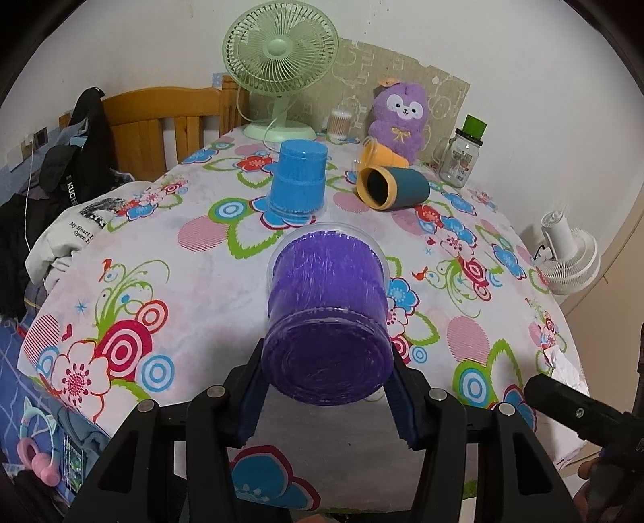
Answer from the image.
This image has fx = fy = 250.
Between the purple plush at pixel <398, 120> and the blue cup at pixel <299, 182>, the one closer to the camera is the blue cup.
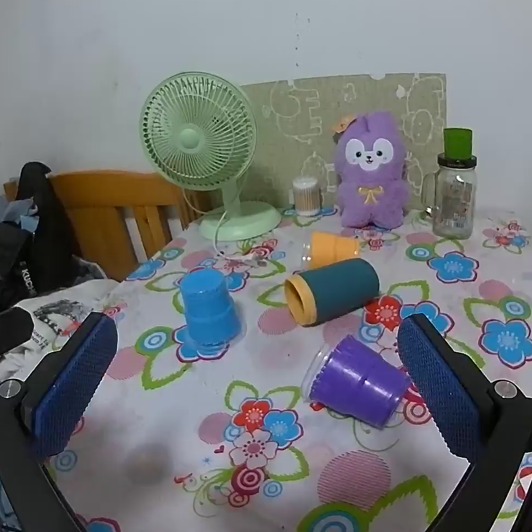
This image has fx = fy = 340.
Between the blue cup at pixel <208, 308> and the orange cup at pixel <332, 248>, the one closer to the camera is the blue cup.
